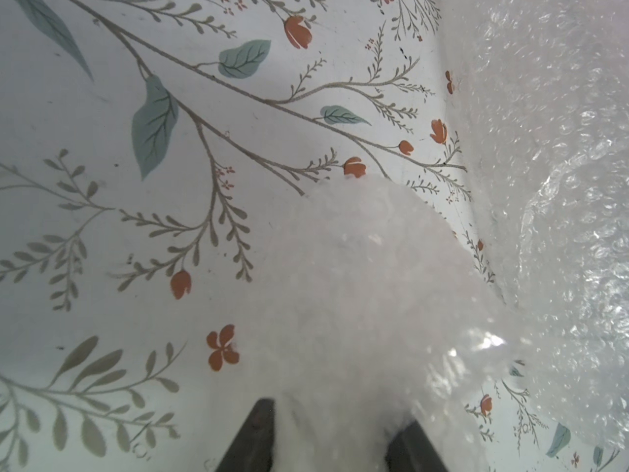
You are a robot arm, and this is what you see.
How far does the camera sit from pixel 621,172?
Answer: 148 mm.
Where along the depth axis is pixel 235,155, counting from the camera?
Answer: 150 mm.
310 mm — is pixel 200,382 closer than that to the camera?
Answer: Yes.
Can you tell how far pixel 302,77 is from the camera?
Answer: 166 mm.
